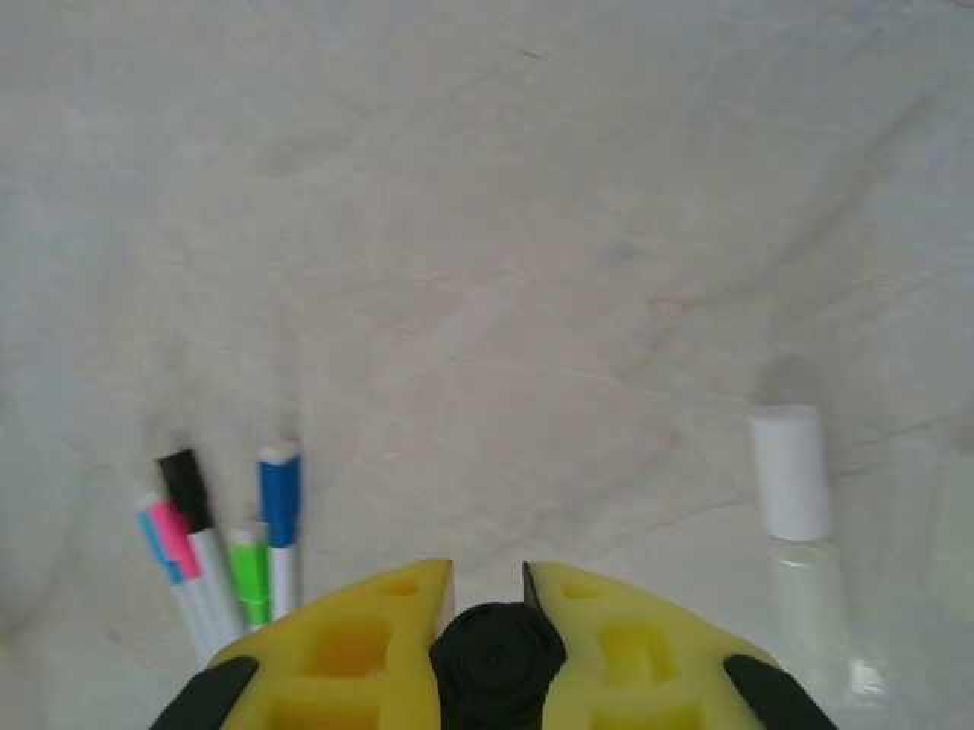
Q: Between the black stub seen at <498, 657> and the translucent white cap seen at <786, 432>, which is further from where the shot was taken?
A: the translucent white cap
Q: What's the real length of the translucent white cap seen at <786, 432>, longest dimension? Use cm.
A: 3.6 cm
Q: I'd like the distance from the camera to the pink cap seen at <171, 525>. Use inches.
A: 9.9 in
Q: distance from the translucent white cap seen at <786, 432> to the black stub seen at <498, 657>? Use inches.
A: 4.5 in
